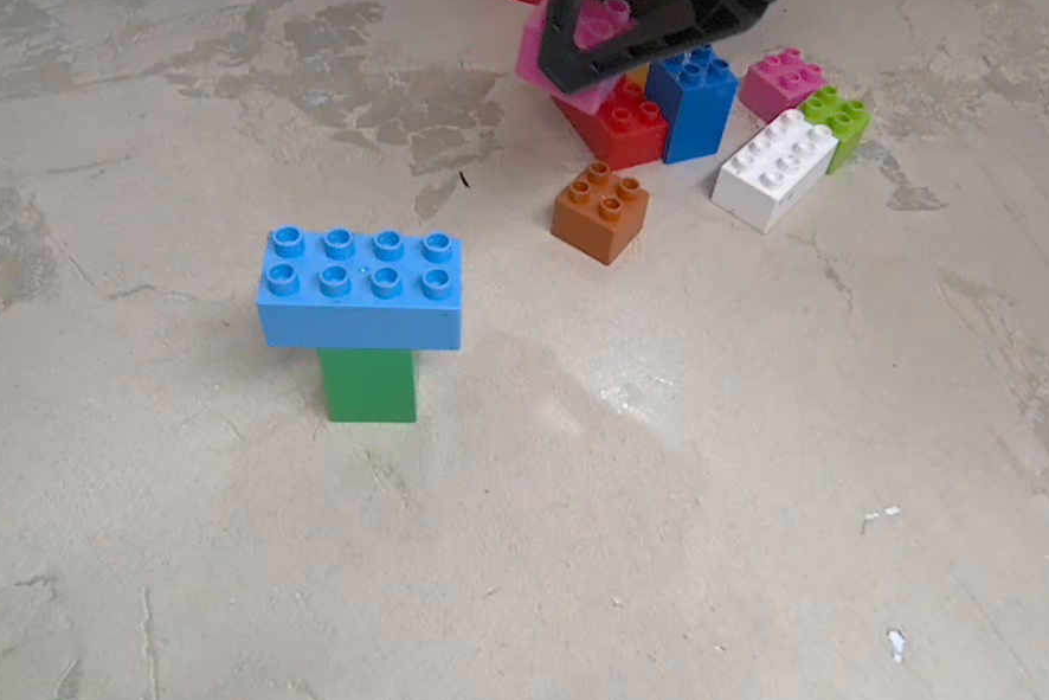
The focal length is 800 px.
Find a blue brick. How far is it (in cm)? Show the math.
Pixel: (352, 289)
Opposite edges: (258, 284), (462, 295)
Size in pixels = √((462 − 258)² + (295 − 284)²) = 204 px
Actual size ≈ 6.1 cm
Distance = focal length × actual size / size in pixels = 800 × 6.1 / 204 = 23.9 cm
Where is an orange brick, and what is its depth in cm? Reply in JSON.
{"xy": [604, 200], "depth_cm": 34.1}
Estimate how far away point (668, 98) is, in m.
0.380
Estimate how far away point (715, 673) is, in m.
0.254
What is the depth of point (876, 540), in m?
0.289
